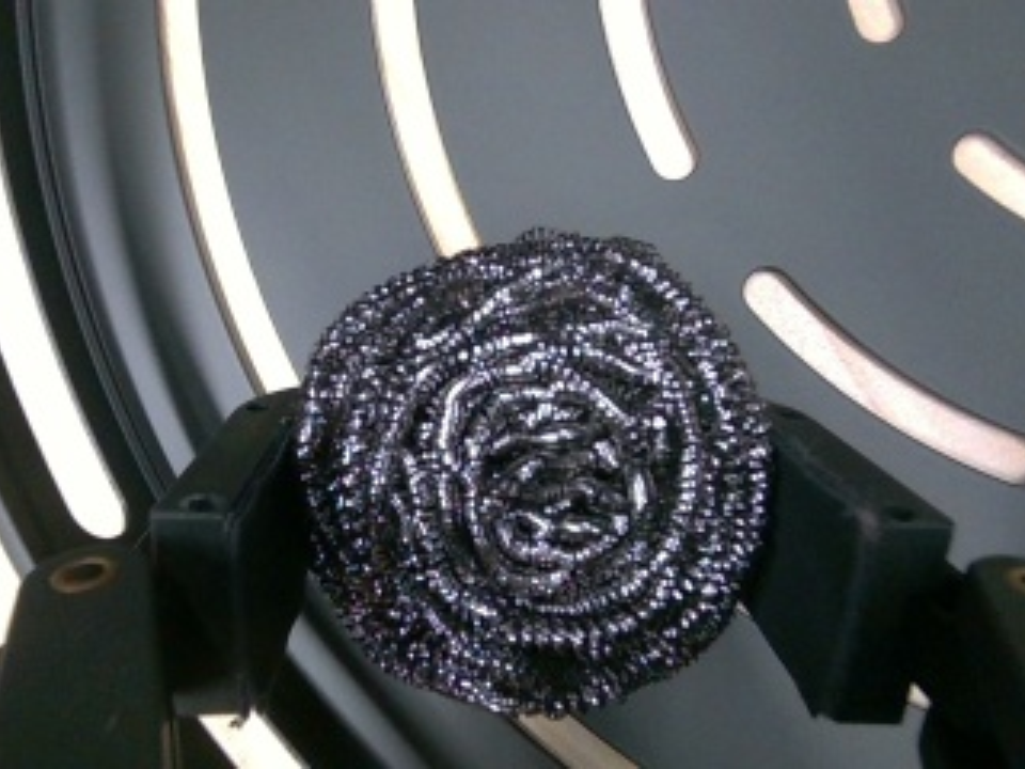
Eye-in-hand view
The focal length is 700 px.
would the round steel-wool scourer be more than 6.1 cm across no
